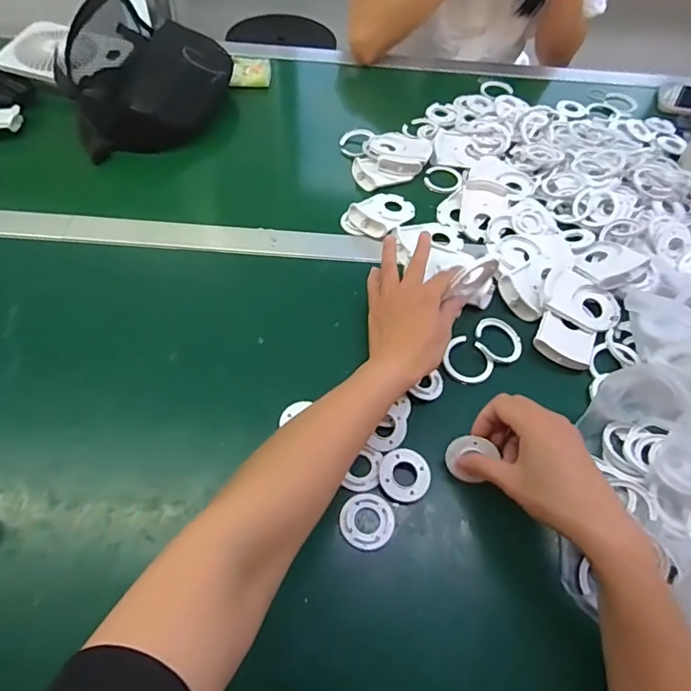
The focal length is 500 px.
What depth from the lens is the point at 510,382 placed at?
19.47 inches

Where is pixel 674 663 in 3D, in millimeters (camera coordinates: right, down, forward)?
(194, 188, 296)

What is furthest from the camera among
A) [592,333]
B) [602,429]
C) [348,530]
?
[592,333]

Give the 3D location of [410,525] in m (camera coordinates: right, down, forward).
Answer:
(0.053, 0.148, 0.411)

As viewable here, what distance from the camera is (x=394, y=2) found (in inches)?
28.78

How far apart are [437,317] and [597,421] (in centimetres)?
17.2

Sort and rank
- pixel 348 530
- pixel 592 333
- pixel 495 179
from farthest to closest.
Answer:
pixel 495 179 → pixel 592 333 → pixel 348 530

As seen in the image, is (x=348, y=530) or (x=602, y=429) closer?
(x=348, y=530)

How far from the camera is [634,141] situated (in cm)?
71.9

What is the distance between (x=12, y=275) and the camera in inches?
21.38

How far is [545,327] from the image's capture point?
0.518 m

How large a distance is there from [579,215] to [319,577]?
515 millimetres

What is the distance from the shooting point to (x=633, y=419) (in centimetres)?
46.6

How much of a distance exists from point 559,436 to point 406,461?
0.423 feet

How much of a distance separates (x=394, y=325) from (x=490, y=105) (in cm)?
49.3

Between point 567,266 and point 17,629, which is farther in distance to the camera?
point 567,266

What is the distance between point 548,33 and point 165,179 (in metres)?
0.730

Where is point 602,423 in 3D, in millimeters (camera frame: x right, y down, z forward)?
(236, 72, 460)

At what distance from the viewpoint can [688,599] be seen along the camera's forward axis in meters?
0.368

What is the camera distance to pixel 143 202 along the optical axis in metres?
0.747

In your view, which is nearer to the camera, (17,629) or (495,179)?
(17,629)

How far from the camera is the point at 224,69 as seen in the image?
72.4 centimetres

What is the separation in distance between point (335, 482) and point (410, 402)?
15.3 cm
